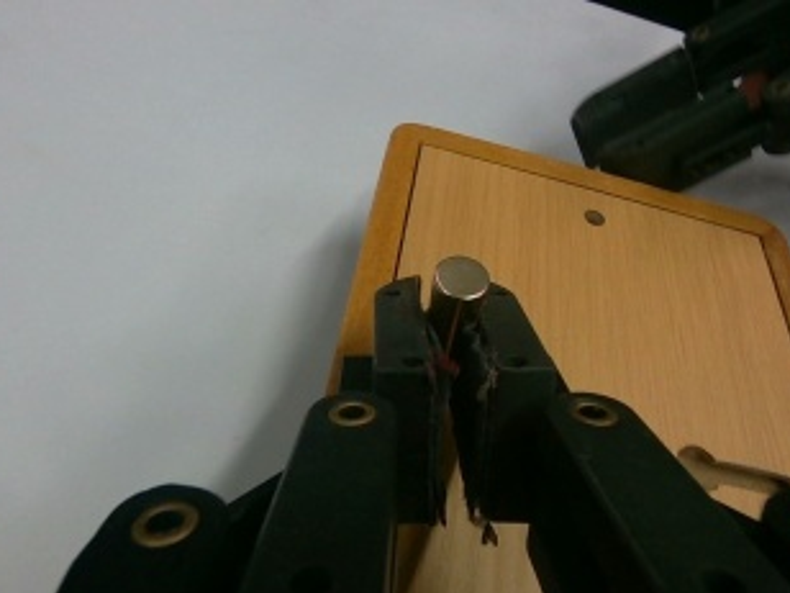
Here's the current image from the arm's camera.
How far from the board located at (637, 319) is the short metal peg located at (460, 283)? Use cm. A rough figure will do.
Close to 6 centimetres.

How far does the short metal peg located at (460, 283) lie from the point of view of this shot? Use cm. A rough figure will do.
Approximately 9 centimetres.

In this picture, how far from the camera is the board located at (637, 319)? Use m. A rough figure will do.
Looks like 0.13 metres.

